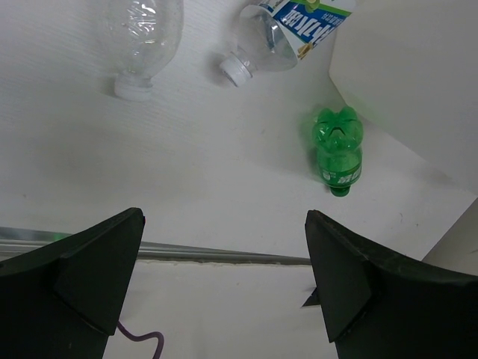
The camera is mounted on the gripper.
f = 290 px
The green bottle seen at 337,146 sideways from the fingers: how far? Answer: right by 0.133 metres
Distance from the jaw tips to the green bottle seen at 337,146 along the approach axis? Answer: 0.182 metres
